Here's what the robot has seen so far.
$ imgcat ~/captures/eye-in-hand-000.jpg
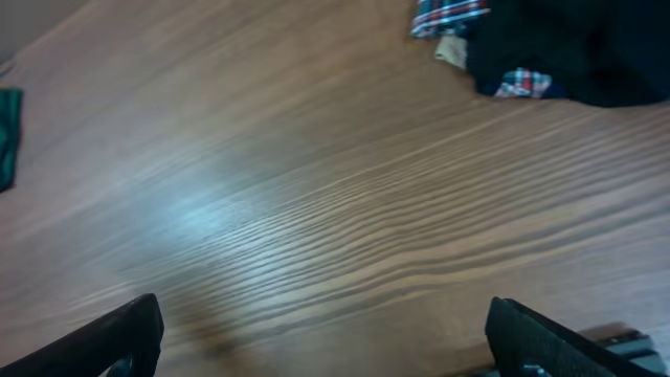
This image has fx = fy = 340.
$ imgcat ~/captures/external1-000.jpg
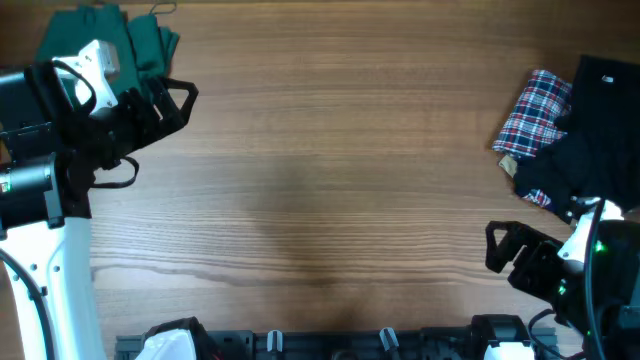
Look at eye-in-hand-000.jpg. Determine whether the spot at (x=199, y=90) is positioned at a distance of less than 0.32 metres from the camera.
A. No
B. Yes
A
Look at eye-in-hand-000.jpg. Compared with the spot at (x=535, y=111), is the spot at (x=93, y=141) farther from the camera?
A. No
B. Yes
B
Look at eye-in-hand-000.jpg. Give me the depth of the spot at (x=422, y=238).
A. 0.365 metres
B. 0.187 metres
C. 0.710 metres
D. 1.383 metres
A
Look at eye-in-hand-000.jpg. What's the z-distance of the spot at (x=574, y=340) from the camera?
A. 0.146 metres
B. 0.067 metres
B
